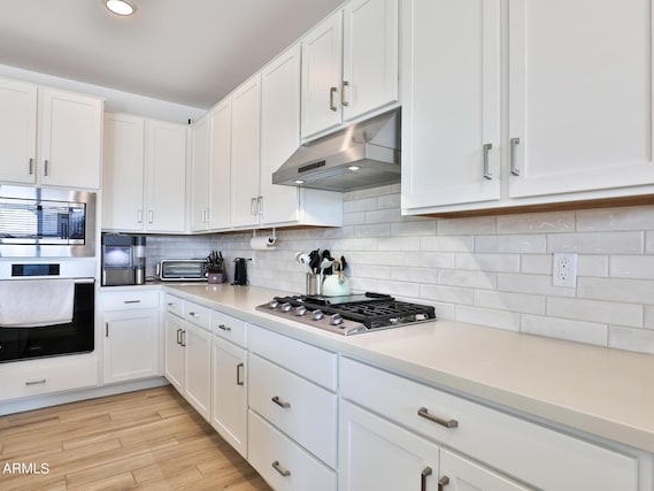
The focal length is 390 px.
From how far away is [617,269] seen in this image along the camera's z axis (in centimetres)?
122

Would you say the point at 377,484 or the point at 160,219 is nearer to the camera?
the point at 377,484

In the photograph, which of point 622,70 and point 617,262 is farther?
point 617,262

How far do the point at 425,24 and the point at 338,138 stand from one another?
0.59 metres

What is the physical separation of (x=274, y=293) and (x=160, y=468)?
1.20 metres

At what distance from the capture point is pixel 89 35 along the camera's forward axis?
271cm

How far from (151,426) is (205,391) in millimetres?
567

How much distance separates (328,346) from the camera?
1.42 metres

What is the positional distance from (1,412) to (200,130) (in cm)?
263

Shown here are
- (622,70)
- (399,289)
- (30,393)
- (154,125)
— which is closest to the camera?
(622,70)

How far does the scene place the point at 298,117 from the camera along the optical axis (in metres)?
2.20

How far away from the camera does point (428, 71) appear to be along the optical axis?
1467mm

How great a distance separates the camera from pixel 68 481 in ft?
6.85

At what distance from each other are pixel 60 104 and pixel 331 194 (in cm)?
230

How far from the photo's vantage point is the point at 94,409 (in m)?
3.01

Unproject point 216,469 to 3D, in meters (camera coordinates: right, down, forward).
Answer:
(-0.61, 1.23, 2.18)

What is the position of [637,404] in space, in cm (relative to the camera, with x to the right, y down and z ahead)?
(63, 32, 78)

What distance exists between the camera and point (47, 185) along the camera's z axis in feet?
9.84

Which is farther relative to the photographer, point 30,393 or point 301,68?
point 30,393

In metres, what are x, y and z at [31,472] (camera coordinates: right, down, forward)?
(-1.60, 1.23, 2.18)

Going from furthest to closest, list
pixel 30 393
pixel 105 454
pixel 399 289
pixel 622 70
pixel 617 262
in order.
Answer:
pixel 30 393
pixel 105 454
pixel 399 289
pixel 617 262
pixel 622 70

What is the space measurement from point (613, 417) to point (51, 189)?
3.52 meters

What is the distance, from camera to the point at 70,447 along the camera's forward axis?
8.01 feet
